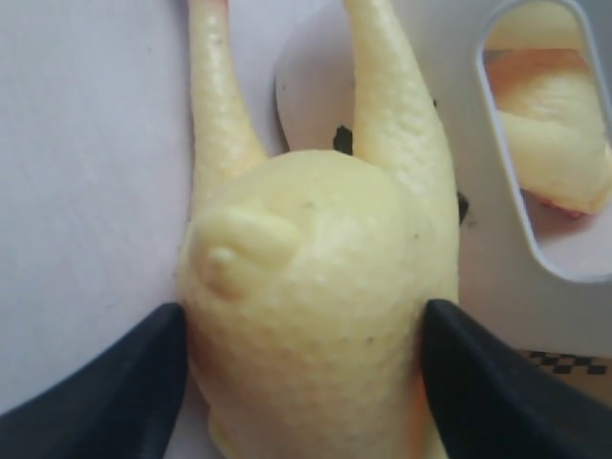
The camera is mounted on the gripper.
[request] Which is the more distant of the surface at <196, 242> and the surface at <566, 364>?
[reply] the surface at <566, 364>
[request] Identify the one closer to the camera: the surface at <492, 423> or the chicken at <316, 316>.
[reply] the surface at <492, 423>
[request] Does the gap between the lens and the surface at <291, 215> exceed 2 inches?
[reply] yes
[request] If you stretched a string from the surface at <393, 374> straight to the chicken at <316, 316>, how long would it be?
[reply] 1 inch
[request] Can you estimate how far the surface at <492, 423> is from the surface at <566, 364>?
[reply] 6 inches
[request] In the actual world, the surface at <291, 215> is how far from the surface at <58, 32>?
[reply] 4 inches
